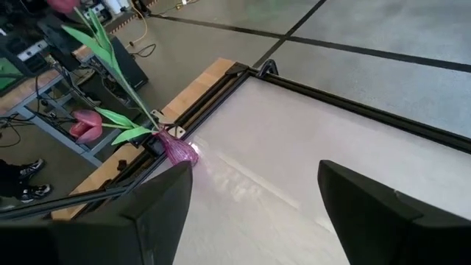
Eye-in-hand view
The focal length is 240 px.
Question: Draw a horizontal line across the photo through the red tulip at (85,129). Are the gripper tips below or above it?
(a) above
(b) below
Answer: b

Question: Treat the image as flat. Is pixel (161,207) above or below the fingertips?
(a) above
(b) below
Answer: b

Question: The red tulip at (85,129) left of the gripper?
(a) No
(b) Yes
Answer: b

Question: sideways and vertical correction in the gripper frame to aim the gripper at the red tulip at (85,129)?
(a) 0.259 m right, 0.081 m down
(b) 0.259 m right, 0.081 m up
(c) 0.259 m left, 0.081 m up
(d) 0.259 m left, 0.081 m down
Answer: d

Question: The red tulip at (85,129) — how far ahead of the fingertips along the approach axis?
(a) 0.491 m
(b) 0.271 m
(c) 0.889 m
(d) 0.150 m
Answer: b

